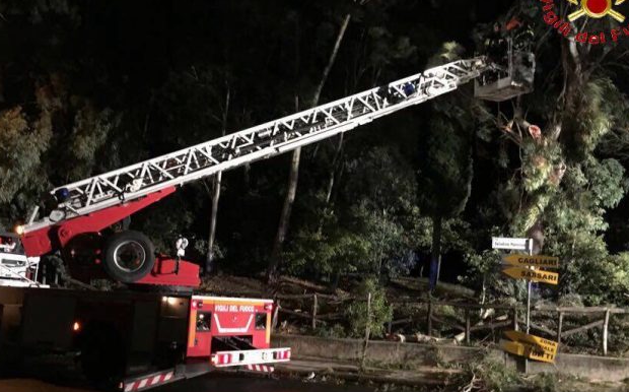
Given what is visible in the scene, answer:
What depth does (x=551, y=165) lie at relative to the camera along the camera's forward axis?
1703cm

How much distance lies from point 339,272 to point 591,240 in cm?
827

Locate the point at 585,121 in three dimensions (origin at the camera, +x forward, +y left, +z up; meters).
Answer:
(16.53, -6.63, 1.82)

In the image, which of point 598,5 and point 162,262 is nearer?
point 162,262

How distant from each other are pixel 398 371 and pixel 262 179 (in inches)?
579

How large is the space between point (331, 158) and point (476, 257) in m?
8.61

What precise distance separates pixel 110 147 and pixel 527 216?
14.0 meters

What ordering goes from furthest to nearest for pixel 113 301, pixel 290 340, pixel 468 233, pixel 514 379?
pixel 468 233
pixel 290 340
pixel 514 379
pixel 113 301

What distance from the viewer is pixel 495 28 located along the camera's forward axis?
661 inches

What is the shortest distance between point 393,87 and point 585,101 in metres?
4.93

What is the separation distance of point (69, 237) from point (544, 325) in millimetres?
10382

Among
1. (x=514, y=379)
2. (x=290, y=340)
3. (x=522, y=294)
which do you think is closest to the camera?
(x=514, y=379)

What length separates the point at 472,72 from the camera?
16.1m

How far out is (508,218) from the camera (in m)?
17.9

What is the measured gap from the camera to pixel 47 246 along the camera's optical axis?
12.0m

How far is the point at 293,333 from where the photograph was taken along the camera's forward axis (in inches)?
617

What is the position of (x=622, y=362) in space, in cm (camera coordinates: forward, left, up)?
(1269, -581, -313)

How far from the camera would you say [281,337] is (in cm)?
1462

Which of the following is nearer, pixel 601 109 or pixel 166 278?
pixel 166 278

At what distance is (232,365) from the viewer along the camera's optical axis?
32.2ft

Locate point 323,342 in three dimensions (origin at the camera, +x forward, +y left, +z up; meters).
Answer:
(14.47, -0.19, -3.18)

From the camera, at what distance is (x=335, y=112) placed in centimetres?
1531
